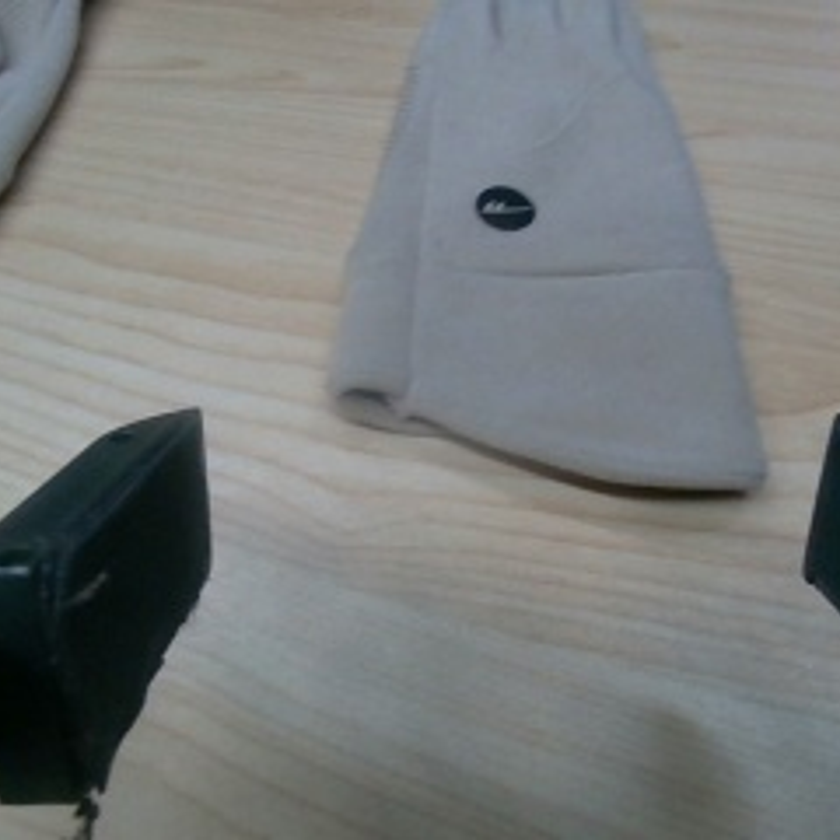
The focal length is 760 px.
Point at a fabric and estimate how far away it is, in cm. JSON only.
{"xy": [540, 341], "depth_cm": 15.6}
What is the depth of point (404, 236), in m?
0.196
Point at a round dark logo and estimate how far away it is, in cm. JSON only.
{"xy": [502, 208], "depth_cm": 18.5}
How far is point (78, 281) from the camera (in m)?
0.192
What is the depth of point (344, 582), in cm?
13.3
